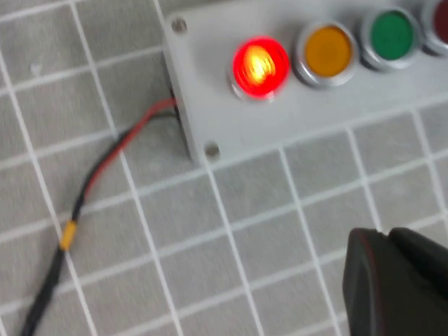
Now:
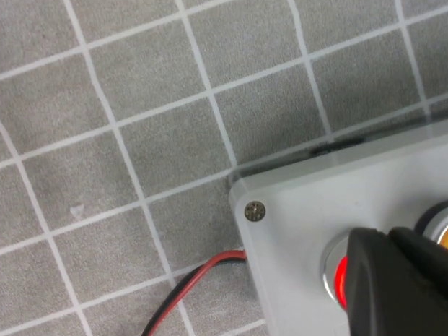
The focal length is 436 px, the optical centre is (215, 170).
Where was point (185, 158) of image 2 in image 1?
[129, 32]
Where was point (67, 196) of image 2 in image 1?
[28, 57]
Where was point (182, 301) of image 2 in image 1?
[123, 153]
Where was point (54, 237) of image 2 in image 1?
[15, 91]
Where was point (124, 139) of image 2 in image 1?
[78, 12]
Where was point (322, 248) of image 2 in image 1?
[227, 59]
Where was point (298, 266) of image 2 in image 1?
[209, 72]
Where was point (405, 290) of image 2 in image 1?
on the gripper
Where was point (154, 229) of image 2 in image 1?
[101, 90]
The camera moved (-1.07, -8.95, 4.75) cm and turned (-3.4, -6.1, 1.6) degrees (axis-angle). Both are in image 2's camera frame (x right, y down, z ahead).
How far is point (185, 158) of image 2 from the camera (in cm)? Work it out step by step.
Match in image 1: (129, 32)
Lens distortion: small
Without the rotation = (129, 32) rotated by (3.4, 6.1, -1.6) degrees = (171, 7)
Parallax in y = 7 - 158 = -151 px
Pixels from centre = 7 - 170 = -163 px
Depth = (focal length * move down - pixels from centre * move ahead) / parallax = (436 * (-8.95) - (-163) * 4.75) / (-151) = (-3902.2 - (-774.25)) / (-151) = -3127.95 / (-151) = 20.7 cm
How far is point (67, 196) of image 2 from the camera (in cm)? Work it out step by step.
Match in image 1: (28, 57)
Lens distortion: small
Without the rotation = (28, 57) rotated by (3.4, 6.1, -1.6) degrees = (75, 39)
Parallax in y = 39 - 196 = -157 px
Pixels from centre = 39 - 170 = -131 px
Depth = (focal length * move down - pixels from centre * move ahead) / parallax = (436 * (-8.95) - (-131) * 4.75) / (-157) = (-3902.2 - (-622.25)) / (-157) = -3279.95 / (-157) = 20.9 cm
